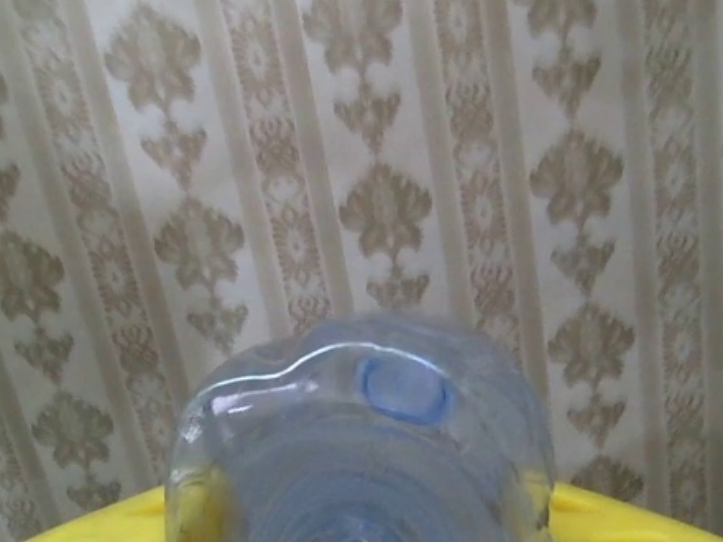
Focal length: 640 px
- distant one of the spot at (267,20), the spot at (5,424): the spot at (5,424)
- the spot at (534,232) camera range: 48 cm
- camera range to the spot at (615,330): 50 cm
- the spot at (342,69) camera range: 45 cm
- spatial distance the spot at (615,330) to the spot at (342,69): 29 cm
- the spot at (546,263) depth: 49 cm
